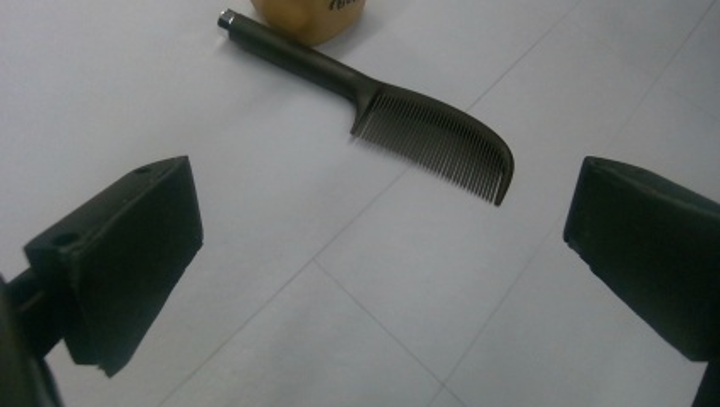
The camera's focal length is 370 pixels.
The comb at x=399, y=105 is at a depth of 24 centimeters.
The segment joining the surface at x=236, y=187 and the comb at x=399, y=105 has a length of 12 centimeters.
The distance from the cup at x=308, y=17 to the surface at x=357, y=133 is 8 centimeters.
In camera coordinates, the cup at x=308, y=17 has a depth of 24 centimeters.
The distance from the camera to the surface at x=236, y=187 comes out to 21 centimeters.
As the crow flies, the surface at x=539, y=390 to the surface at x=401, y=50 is 24 centimeters.
